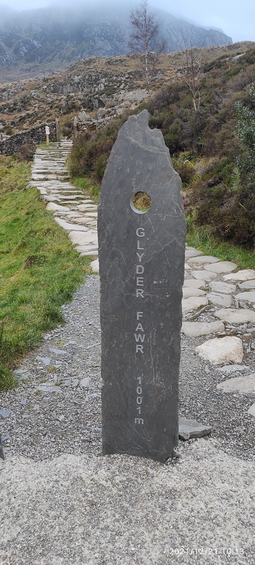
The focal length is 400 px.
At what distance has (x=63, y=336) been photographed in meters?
3.68

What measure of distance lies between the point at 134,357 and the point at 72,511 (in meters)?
0.75

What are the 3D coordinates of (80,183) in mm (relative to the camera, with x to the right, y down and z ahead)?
(-1294, -2749, 11125)

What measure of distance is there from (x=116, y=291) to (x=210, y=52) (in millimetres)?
51217

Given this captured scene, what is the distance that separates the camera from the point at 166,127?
1150 centimetres

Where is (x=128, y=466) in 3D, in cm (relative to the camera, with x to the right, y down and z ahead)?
(0, 96, 210)

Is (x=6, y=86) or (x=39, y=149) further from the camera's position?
(x=6, y=86)

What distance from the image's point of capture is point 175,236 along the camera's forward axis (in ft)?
6.05

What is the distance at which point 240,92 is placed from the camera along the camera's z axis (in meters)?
10.8

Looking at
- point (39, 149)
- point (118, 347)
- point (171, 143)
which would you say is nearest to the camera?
point (118, 347)

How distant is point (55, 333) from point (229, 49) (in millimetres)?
52220

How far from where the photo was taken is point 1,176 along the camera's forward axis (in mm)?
15055

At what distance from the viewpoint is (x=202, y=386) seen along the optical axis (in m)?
2.88

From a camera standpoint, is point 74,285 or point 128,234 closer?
point 128,234

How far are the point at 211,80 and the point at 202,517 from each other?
15.6m

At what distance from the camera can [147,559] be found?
1.60 m

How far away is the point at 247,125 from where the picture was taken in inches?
197

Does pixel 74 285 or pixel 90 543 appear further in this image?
pixel 74 285

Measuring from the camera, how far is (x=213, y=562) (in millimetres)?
1576

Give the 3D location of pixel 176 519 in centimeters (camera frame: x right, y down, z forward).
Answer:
(21, 104, 175)

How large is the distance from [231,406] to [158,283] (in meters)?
1.20

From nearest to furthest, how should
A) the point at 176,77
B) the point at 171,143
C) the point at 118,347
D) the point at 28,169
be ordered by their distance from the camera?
the point at 118,347 < the point at 171,143 < the point at 28,169 < the point at 176,77

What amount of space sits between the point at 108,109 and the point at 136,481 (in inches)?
1091
